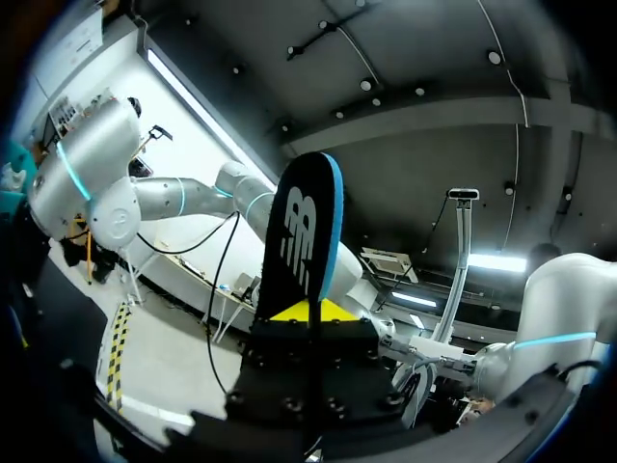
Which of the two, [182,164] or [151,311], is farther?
[182,164]

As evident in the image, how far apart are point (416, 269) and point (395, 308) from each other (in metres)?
1.960

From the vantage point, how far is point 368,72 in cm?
166.2

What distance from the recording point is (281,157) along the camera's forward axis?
3.246 m

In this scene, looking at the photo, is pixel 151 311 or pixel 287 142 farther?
pixel 287 142

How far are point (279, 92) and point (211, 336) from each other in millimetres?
3709

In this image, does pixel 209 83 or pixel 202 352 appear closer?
pixel 202 352

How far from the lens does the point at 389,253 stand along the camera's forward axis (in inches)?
132.79

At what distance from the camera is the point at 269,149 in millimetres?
3074

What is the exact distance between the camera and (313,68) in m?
1.900

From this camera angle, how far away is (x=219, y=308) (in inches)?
113.79

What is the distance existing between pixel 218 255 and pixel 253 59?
3.049m

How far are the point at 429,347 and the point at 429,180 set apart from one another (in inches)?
97.11

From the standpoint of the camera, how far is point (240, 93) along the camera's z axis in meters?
2.558

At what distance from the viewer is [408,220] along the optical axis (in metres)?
3.208

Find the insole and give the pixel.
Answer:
(304,231)

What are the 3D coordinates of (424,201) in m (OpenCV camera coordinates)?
(1.606, -0.349, 2.676)

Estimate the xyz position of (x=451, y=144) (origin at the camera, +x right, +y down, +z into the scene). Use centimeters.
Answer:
(151.4, -89.8, 176.0)
